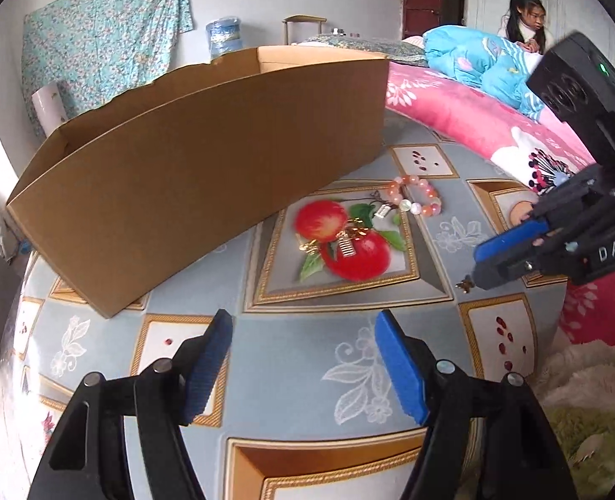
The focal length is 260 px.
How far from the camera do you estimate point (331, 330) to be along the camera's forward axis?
0.143 metres

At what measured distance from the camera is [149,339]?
0.138 metres

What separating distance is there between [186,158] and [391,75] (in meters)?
0.528

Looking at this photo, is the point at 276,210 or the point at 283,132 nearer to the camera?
the point at 283,132

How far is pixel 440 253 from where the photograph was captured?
176 millimetres

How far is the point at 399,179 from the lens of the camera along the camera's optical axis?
22.3 cm

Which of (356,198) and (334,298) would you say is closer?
(334,298)

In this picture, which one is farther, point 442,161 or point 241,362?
point 442,161

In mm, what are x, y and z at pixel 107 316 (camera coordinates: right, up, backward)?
(-144, -48, -143)

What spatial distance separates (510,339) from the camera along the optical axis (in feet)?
0.411

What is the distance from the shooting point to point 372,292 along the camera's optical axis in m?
0.158

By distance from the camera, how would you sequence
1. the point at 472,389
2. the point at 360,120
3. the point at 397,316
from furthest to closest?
the point at 360,120, the point at 397,316, the point at 472,389

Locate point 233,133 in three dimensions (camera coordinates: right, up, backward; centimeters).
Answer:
(-4.3, 6.8, -13.7)

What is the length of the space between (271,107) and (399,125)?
0.246 meters

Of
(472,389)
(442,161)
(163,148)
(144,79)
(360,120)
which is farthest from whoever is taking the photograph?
(144,79)

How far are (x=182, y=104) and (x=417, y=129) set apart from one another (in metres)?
0.312

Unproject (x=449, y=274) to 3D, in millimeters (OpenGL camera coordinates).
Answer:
(101, -17, -164)

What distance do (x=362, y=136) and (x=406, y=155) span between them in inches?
3.02

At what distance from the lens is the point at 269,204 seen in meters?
0.197

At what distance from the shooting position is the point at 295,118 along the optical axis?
6.29 inches

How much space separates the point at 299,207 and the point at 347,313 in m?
0.100

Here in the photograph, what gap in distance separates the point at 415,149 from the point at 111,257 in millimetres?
314

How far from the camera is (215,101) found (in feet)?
0.378
